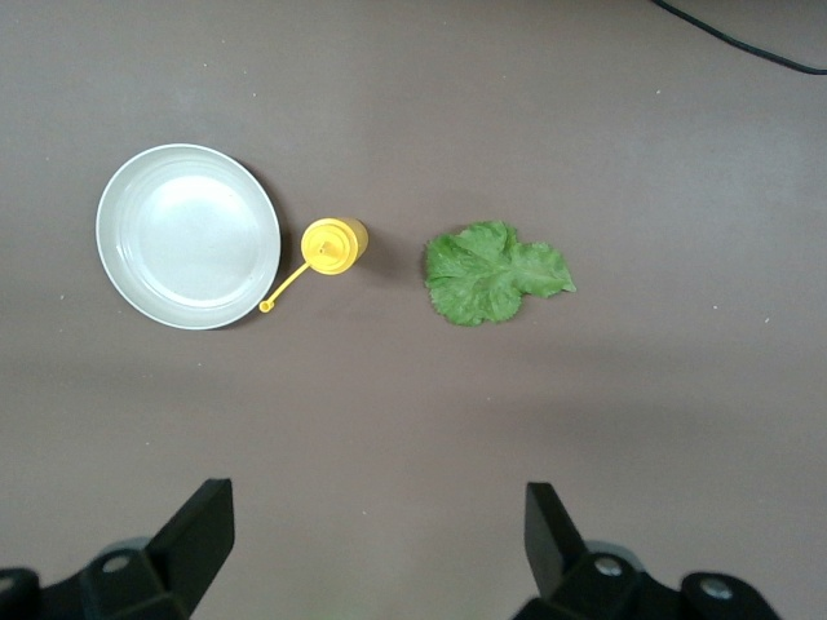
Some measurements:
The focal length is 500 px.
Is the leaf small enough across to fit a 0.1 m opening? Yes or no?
no
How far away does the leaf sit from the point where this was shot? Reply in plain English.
I'd say 0.556 m.
